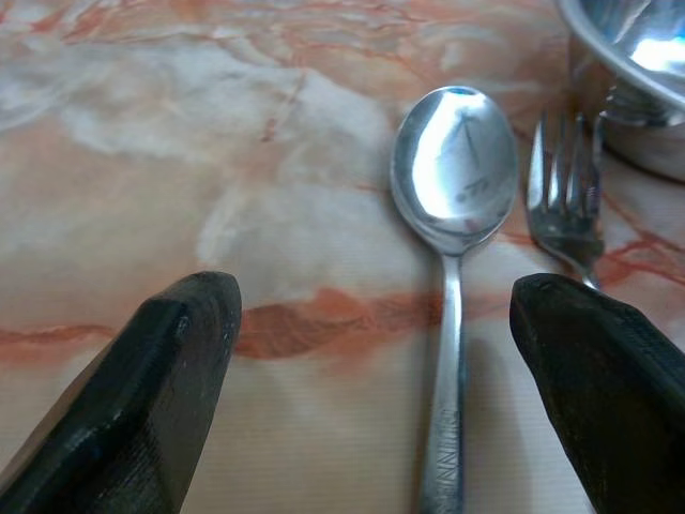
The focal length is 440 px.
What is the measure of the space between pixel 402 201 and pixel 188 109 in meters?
0.096

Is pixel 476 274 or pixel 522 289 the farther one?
pixel 476 274

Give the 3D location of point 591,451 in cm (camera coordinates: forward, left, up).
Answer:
(7.1, -4.1, -3.3)

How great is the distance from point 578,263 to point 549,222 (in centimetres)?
1.6

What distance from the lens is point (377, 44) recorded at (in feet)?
0.653

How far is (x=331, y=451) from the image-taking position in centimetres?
10.4

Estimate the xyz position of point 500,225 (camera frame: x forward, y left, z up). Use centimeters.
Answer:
(13.6, -4.9, 0.8)

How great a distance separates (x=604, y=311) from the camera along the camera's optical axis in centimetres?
7.1

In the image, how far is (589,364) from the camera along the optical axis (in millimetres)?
71

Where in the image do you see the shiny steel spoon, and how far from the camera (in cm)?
(455, 214), 13.2 cm

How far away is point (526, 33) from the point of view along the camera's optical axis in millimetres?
205

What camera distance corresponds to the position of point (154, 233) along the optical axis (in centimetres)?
13.8

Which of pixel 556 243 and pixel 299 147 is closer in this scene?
pixel 556 243

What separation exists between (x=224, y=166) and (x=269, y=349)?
7.1 cm

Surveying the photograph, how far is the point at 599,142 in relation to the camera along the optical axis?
0.496ft

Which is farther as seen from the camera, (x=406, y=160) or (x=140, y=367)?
(x=406, y=160)

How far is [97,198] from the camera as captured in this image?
0.146m

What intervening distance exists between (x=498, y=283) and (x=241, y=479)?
0.087 metres
